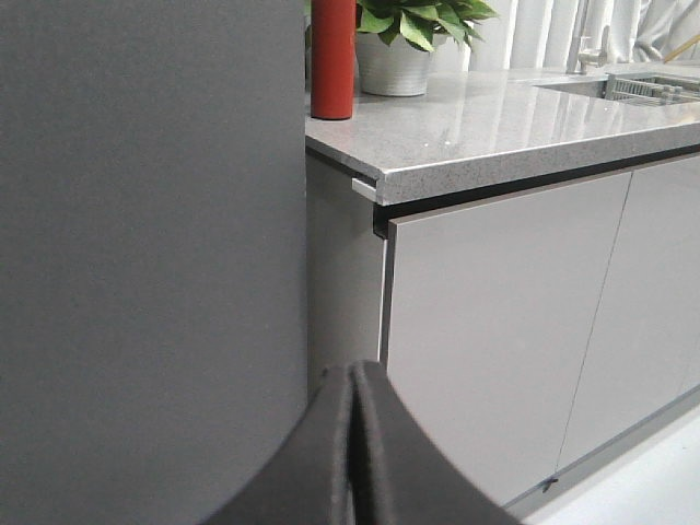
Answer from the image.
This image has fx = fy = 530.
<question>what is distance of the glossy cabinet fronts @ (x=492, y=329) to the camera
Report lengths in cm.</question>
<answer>84.9</answer>
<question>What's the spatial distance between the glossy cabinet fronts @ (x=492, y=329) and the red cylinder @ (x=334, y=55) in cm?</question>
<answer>48.7</answer>
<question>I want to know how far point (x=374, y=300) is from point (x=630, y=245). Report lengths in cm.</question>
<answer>54.9</answer>
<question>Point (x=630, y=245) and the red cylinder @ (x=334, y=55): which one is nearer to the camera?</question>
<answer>red cylinder @ (x=334, y=55)</answer>
